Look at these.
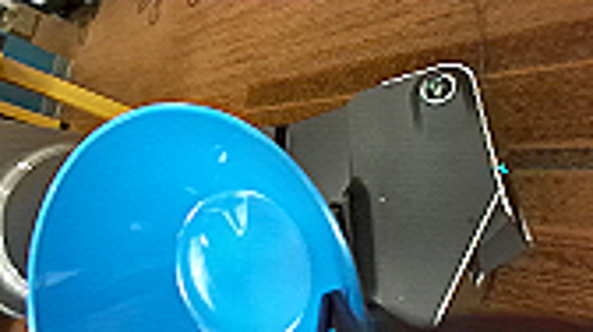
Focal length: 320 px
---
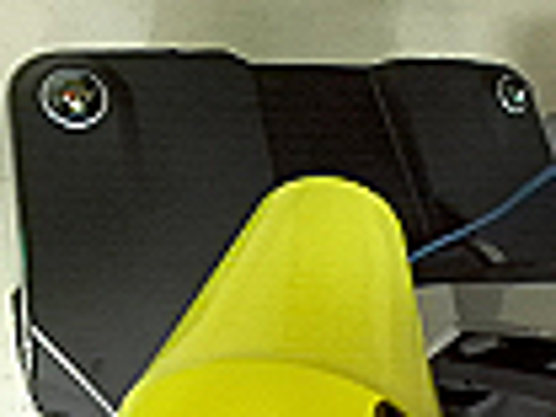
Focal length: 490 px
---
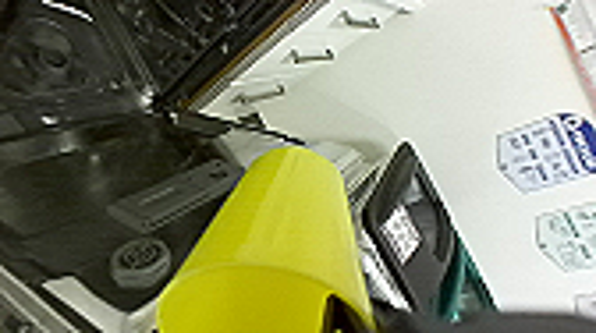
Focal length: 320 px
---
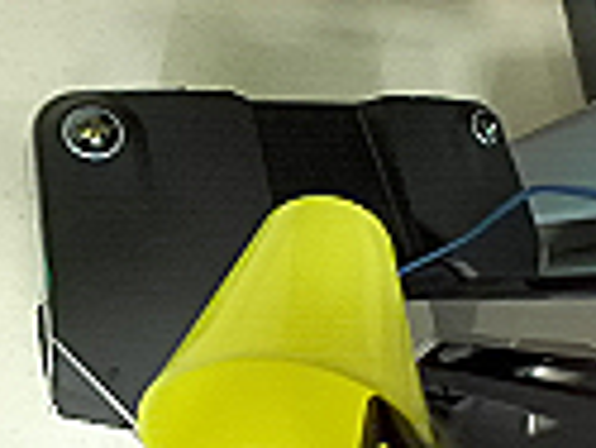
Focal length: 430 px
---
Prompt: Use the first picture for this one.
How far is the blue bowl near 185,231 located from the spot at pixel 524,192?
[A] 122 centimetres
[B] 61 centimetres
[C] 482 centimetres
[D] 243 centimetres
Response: B

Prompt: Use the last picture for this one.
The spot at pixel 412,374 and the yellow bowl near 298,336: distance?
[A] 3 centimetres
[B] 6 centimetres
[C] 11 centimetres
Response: A

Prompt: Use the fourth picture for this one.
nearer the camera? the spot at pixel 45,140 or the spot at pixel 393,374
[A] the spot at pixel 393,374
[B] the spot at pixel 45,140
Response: A

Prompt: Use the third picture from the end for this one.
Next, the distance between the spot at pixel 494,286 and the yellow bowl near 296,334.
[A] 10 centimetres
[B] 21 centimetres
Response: B

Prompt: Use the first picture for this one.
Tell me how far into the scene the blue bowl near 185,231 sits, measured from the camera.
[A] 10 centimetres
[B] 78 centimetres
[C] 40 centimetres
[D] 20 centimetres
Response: D

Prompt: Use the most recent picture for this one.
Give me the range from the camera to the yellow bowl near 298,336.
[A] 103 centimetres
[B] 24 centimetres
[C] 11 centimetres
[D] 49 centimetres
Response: C

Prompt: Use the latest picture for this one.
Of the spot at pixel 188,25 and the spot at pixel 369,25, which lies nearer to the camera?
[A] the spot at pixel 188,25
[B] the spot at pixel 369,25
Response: A

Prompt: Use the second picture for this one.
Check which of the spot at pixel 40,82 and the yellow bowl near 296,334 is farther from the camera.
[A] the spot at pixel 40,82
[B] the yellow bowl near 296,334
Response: A

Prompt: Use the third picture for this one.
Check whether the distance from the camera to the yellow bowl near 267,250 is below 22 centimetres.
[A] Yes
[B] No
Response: A

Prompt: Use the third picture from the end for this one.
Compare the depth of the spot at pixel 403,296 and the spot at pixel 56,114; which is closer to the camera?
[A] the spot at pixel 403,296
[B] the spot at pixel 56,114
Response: A

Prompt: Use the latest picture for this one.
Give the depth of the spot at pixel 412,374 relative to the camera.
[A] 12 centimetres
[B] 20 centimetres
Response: A

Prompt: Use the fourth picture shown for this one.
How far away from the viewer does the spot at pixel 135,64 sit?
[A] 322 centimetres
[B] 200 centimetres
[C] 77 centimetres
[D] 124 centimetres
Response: C

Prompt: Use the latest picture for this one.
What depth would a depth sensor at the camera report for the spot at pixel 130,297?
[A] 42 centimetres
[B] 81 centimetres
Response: A

